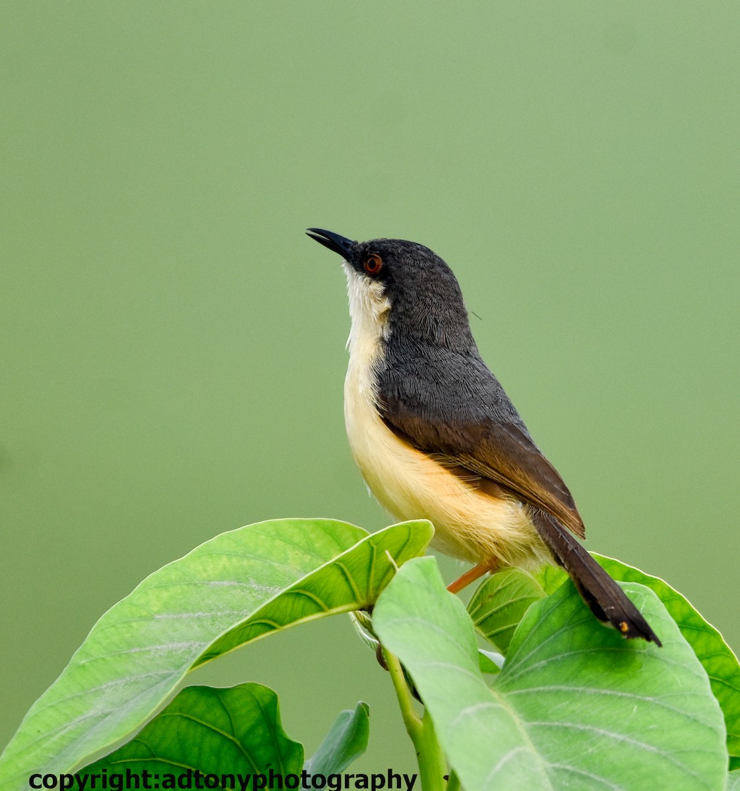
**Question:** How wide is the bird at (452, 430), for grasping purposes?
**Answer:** 36 millimeters

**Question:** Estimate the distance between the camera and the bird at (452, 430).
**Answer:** 277 millimeters

